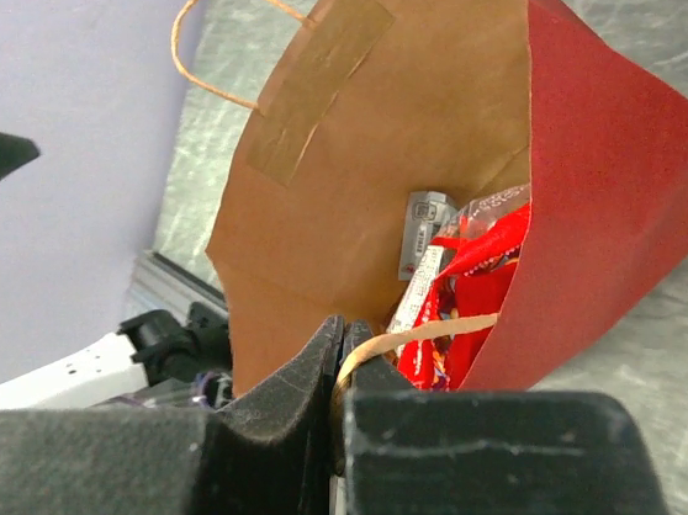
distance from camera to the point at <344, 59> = 35 cm
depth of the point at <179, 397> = 75 cm
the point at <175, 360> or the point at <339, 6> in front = the point at <339, 6>
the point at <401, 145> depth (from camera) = 39 cm
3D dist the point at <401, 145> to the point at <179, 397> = 56 cm
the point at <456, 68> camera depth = 35 cm
